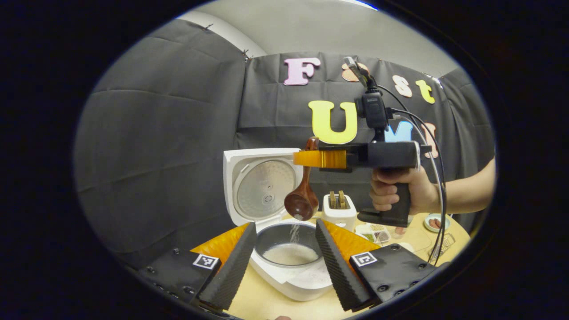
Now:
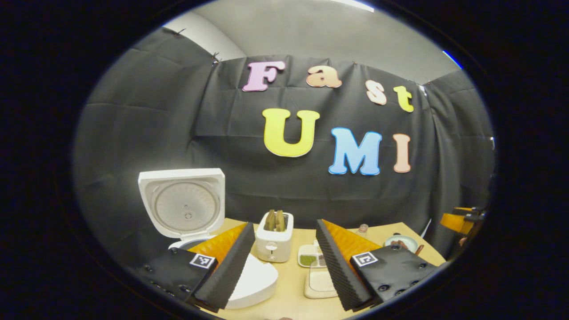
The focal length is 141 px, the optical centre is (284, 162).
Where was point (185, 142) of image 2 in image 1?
[232, 133]
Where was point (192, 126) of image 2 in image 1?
[237, 118]
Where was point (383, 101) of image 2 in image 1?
[409, 94]
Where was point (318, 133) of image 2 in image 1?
[359, 122]
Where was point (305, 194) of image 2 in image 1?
[352, 180]
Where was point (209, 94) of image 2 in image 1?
[249, 89]
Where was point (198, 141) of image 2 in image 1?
[243, 133]
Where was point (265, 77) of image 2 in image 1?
[303, 72]
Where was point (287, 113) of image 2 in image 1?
[331, 104]
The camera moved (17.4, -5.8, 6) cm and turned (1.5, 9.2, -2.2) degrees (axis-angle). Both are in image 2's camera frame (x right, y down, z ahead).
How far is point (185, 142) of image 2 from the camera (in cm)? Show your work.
In image 1: (232, 133)
Lens distortion: too large to triangulate
Estimated depth ~ 78.8 cm
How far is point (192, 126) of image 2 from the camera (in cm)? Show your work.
In image 1: (237, 118)
Lens distortion: too large to triangulate
Estimated depth ~ 82.6 cm
